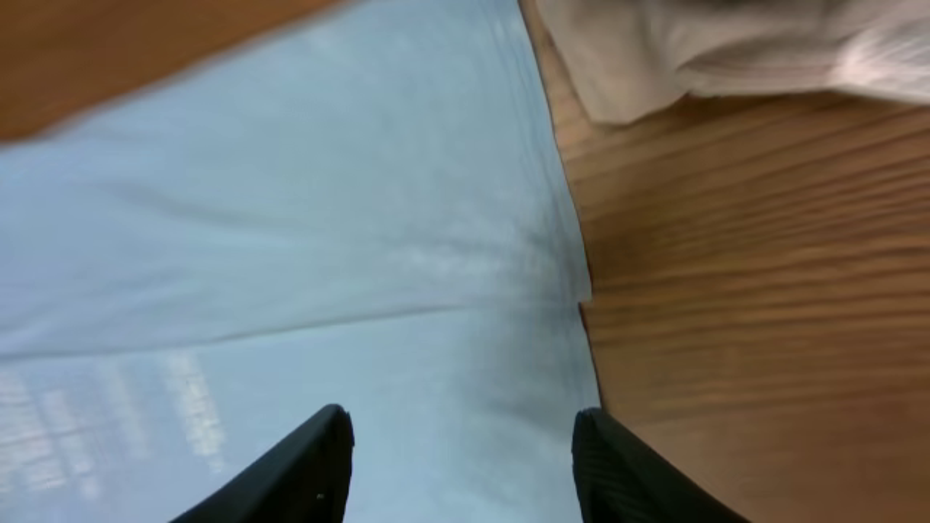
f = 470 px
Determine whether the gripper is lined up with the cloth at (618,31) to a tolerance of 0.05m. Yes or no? No.
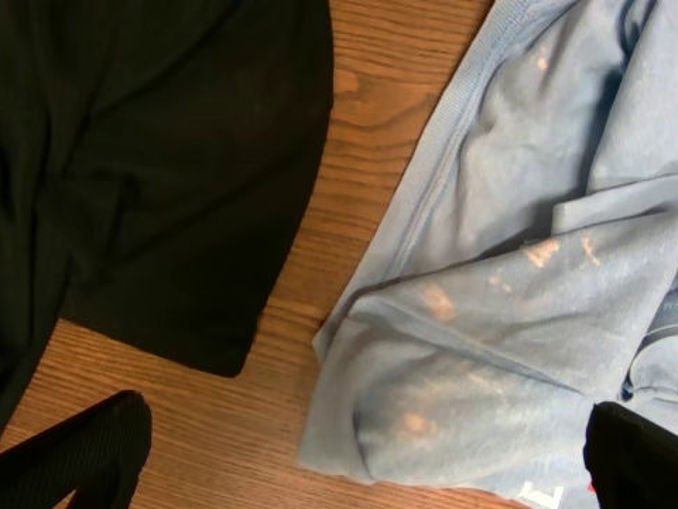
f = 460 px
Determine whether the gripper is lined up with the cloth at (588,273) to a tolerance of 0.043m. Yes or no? No.
